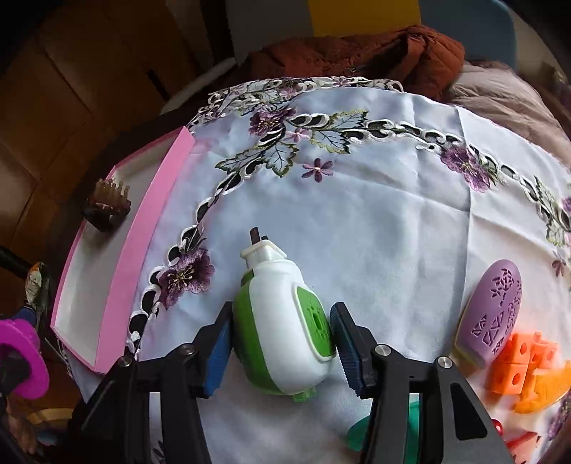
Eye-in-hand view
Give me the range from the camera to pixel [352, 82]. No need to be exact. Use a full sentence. The z-distance from the camera to pixel [352, 82] is 25 cm.
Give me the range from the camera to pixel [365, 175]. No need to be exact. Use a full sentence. The z-distance from the camera to pixel [365, 175] is 17 cm.
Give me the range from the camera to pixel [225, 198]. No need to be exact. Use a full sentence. The z-distance from the camera to pixel [225, 198] is 19 cm.
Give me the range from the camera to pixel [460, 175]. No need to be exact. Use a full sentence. The z-distance from the camera to pixel [460, 175] is 14 cm.
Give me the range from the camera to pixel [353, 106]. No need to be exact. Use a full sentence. The z-distance from the camera to pixel [353, 106] is 22 cm.
